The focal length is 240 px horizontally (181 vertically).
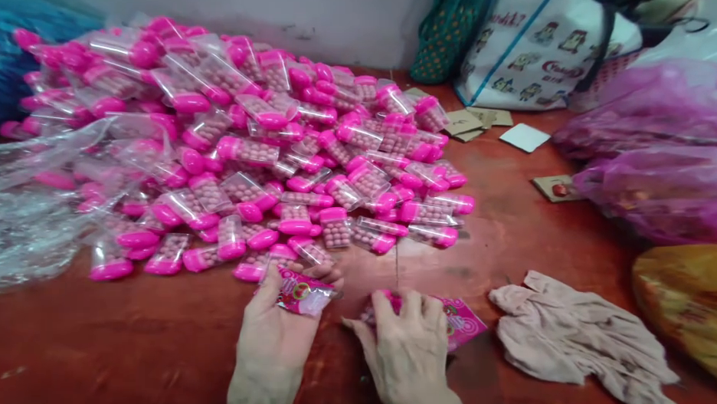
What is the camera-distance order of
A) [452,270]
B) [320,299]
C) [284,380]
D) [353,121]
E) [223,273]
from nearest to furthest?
[284,380]
[320,299]
[223,273]
[452,270]
[353,121]

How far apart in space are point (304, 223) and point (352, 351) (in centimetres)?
20.4

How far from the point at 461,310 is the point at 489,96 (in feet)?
1.83

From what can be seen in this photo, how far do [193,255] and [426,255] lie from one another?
308mm

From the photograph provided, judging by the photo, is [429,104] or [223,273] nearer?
[223,273]

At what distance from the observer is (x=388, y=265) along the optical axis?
318mm

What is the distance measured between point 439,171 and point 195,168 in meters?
0.35

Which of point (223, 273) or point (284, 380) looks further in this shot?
point (223, 273)

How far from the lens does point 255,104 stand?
1.051 feet

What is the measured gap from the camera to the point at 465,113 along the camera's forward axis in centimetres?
53.3

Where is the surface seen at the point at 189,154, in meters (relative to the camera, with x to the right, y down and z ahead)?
(-0.200, -0.074, 0.289)

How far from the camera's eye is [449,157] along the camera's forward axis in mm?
477

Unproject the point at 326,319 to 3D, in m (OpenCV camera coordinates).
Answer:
(-0.039, 0.186, 0.264)

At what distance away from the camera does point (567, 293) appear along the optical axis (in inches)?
11.78

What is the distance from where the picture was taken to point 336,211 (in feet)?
1.07

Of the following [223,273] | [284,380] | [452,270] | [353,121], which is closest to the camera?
[284,380]

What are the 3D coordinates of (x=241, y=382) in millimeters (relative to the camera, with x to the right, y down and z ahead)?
(-88, 179, 154)

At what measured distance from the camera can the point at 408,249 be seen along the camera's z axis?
0.33m

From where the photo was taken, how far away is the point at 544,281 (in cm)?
31.3

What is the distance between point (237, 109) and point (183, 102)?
5.9 centimetres

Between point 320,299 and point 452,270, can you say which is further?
point 452,270

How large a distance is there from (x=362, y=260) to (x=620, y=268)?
0.37 m

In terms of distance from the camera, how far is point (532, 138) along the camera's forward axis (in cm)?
50.8
